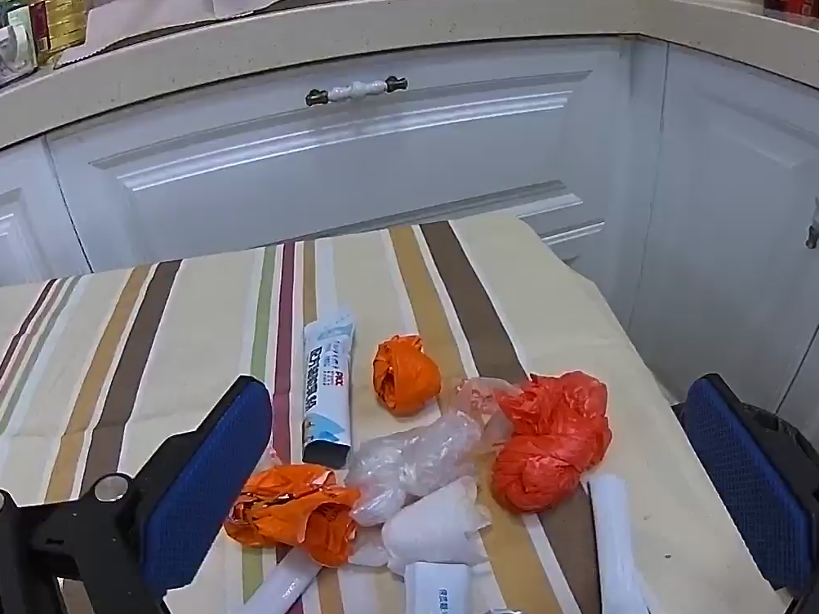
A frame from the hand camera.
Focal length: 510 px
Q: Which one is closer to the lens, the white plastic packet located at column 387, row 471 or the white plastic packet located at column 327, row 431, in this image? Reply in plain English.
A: the white plastic packet located at column 387, row 471
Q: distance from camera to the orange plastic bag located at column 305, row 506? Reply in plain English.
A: Around 18.5 cm.
